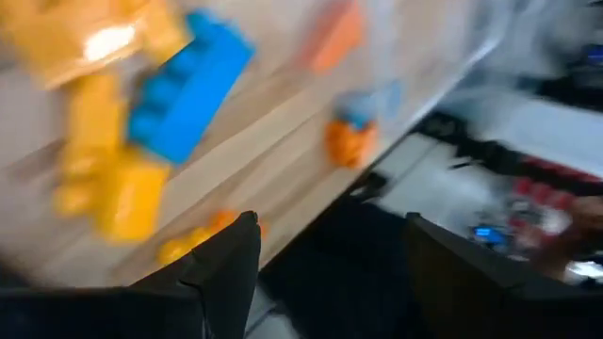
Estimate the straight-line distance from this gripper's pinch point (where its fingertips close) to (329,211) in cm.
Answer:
45.4

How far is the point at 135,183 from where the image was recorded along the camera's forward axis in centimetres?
22.7

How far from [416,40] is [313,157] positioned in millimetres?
289

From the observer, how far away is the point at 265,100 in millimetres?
356

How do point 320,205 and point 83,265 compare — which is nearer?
point 83,265

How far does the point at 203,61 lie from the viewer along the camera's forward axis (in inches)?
10.01

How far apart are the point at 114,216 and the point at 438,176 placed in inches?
112.46

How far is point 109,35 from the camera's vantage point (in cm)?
20.2

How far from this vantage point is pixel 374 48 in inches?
18.14

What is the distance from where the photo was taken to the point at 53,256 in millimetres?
262

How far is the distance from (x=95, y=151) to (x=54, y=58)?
6.5 centimetres

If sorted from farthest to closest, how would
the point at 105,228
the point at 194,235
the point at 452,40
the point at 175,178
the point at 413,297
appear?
the point at 452,40 > the point at 413,297 > the point at 194,235 > the point at 175,178 > the point at 105,228

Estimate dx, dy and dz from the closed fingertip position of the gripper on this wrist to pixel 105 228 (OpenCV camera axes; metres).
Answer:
(-0.160, 0.023, 0.119)

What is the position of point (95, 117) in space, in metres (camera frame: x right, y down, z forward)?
(-0.149, -0.039, 0.215)

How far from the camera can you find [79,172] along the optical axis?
0.731 ft

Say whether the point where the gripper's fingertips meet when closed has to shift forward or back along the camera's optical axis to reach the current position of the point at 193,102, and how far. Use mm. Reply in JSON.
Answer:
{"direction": "forward", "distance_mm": 152}

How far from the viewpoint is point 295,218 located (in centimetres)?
49.4

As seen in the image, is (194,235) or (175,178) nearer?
(175,178)

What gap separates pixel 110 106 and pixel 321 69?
241 mm

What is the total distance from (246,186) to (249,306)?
30.7 cm

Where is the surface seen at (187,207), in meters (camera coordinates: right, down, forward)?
(-0.130, 0.039, 0.341)

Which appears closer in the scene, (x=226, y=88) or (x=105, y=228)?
(x=105, y=228)

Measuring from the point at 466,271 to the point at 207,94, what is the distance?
0.250 metres

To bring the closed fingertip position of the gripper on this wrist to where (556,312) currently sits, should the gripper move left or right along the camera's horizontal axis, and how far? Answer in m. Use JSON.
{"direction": "right", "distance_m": 0.029}

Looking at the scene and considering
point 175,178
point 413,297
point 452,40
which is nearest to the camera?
point 175,178

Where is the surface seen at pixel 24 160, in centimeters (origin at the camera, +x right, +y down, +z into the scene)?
(-20.6, -0.9, 22.2)

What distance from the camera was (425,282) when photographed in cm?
8.7
